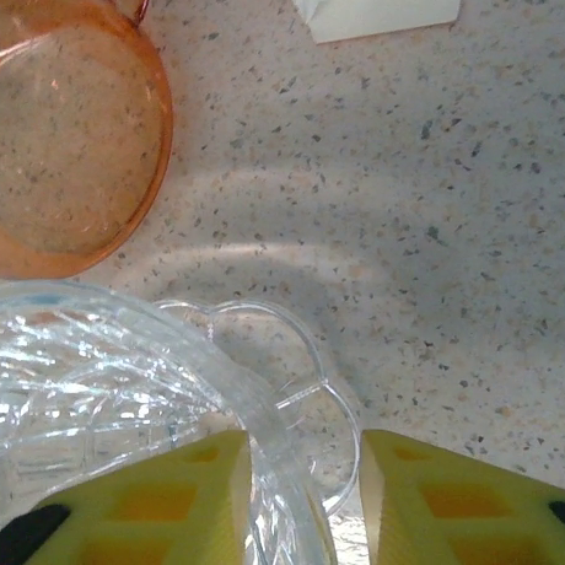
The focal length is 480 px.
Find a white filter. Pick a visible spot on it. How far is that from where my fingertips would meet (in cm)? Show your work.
Where the fingertips would meet: pixel (304, 453), depth ≈ 9.3 cm
White filter: pixel (343, 6), depth ≈ 15.0 cm
Forward = object depth - fingertip depth = 15.0 - 9.3 = 5.7 cm
Right of the fingertips ≈ 1.3 cm
Down from the fingertips ≈ -11.9 cm
Straight-line distance = sqrt(forward^2 + right^2 + down^2) = sqrt(5.7^2 + 1.3^2 + (-11.9)^2) = 13.3 cm
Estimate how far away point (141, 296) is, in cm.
17.3
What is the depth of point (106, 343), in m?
0.15
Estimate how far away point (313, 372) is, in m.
0.16
